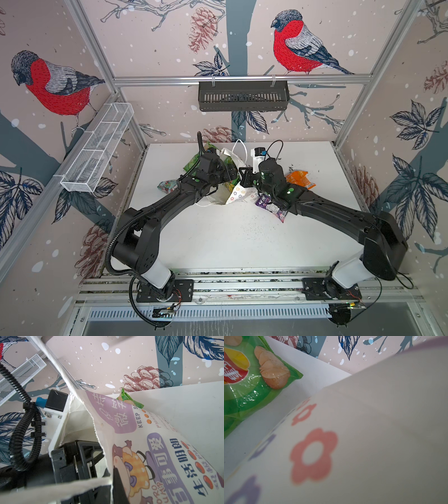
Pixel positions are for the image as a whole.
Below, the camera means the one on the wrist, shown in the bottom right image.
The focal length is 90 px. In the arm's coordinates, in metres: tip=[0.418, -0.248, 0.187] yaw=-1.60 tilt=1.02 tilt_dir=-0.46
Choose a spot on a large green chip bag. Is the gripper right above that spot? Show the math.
Large green chip bag: at (234, 391)
Spot straight below the gripper: (289, 466)
Gap right in the image ≈ -0.119 m
Gap up in the image ≈ 0.107 m
Image right, in the arm's axes = (cos(yaw), sin(yaw)) = (cos(-1.60), sin(-1.60)) = (-0.029, -1.000)
Image up, in the arm's axes = (-sin(yaw), cos(yaw)) = (1.000, -0.029)
Move = gap right · image right + gap up · image up = -0.119 · (-0.029, -1.000) + 0.107 · (1.000, -0.029) = (0.110, 0.116) m
Target = tip + move = (0.418, -0.248) + (0.110, 0.116) = (0.528, -0.132) m
Distance to move = √(0.110² + 0.116²) = 0.160 m
Lined up (within 0.02 m)? 0.160 ≥ 0.02, so no
